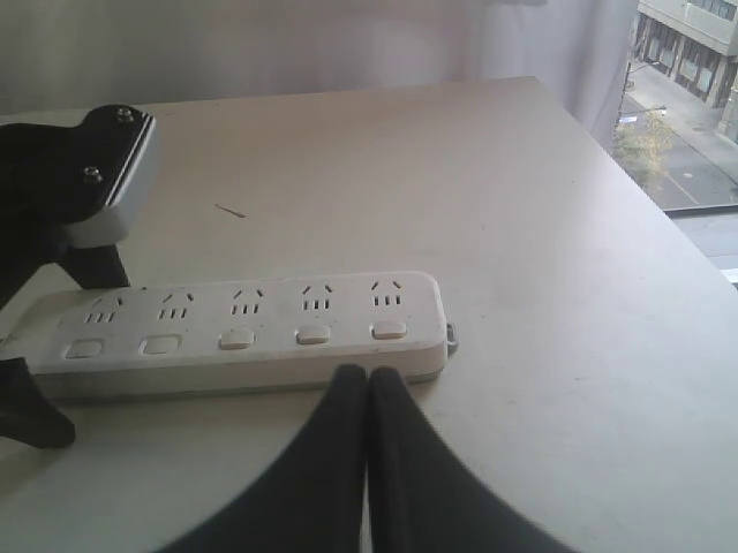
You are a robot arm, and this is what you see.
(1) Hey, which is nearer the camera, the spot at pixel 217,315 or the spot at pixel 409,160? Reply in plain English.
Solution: The spot at pixel 217,315, I think.
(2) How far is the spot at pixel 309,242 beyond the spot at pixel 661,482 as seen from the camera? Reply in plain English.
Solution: The spot at pixel 309,242 is farther by 16.3 cm.
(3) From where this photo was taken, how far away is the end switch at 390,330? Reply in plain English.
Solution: Maybe 28.9 cm.
